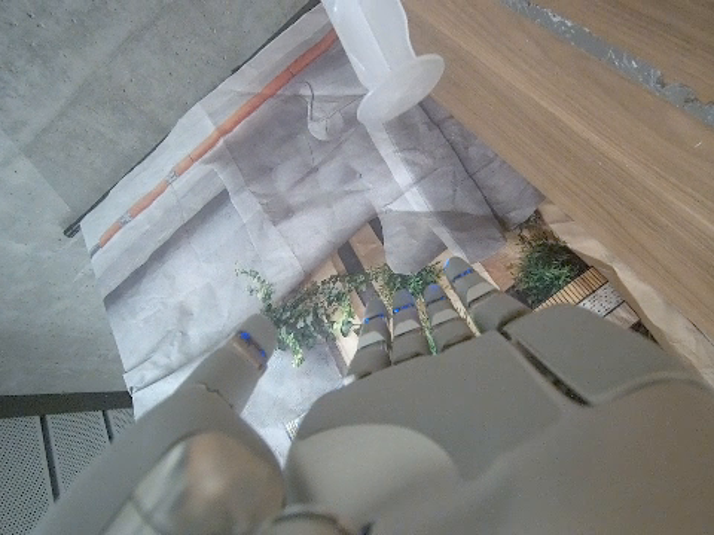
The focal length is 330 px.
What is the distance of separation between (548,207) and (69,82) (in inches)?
38.98

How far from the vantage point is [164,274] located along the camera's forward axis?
2.577 ft

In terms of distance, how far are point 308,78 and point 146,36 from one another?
352mm

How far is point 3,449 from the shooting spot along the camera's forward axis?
46.96 inches

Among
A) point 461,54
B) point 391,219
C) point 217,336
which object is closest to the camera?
point 461,54

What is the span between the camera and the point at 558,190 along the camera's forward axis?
1.501 ft

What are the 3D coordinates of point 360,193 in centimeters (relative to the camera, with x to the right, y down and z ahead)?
(1.1, -13.1, 65.4)

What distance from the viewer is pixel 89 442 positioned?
134.0 centimetres

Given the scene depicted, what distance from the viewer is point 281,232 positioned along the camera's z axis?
700 millimetres

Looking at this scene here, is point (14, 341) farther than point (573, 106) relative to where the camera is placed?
Yes

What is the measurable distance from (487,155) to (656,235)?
0.294m

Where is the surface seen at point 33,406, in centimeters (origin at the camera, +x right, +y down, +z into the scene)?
(-112.9, 45.5, 132.2)

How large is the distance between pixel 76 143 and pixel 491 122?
0.942 metres

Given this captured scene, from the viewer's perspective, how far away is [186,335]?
72.8cm

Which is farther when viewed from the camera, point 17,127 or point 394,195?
point 17,127

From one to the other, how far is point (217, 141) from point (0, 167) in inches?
18.07

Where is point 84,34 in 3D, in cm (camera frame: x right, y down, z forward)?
(-54.2, -43.0, 75.7)

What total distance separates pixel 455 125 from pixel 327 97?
305 mm

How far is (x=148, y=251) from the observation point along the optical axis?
0.834 m

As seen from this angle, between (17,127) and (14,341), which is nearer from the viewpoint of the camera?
(17,127)

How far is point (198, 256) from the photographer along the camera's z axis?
2.486ft

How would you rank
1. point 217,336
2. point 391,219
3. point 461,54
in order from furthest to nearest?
point 217,336
point 391,219
point 461,54

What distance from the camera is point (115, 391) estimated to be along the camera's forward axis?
1.554 metres
